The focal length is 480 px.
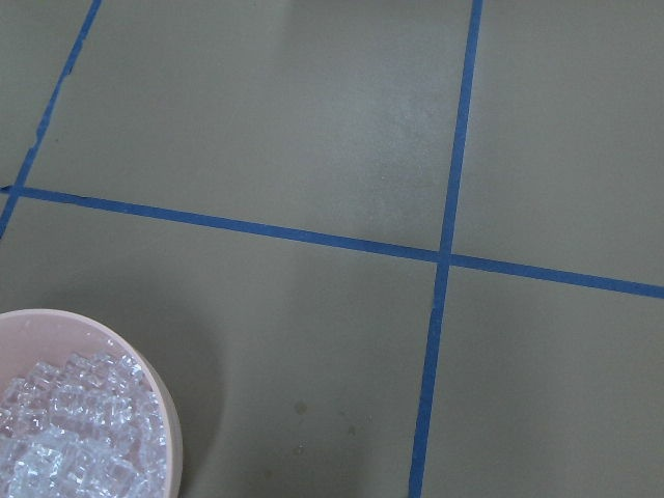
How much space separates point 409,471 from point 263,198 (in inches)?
10.15

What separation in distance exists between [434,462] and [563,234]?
218 mm

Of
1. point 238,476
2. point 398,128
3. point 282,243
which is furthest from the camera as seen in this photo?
point 398,128

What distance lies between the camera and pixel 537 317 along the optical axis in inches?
15.45

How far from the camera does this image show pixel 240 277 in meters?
0.42

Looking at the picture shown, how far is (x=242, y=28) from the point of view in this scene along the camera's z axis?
1.640 ft

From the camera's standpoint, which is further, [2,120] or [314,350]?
[2,120]

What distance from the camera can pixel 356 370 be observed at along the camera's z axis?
1.270 ft

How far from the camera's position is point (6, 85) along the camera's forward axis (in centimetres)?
49.4

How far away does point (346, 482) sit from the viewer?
362 millimetres

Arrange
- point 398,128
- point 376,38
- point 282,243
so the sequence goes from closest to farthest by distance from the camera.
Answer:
1. point 282,243
2. point 398,128
3. point 376,38

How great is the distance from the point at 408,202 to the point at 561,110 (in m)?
0.17

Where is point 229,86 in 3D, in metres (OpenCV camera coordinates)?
(-0.103, -0.160, 0.479)

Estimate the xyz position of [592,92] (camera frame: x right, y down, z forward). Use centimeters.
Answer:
(24.6, -14.7, 45.4)

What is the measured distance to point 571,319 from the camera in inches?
15.38

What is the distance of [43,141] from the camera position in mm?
471

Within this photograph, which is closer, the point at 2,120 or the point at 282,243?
the point at 282,243

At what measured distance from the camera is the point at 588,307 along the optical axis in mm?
393

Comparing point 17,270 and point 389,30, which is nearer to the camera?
point 17,270

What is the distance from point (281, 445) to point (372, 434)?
71 millimetres

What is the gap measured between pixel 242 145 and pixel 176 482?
0.29 meters

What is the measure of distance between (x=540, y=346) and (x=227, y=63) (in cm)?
39.5

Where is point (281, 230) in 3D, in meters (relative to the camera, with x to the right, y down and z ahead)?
(-0.046, -0.015, 0.428)
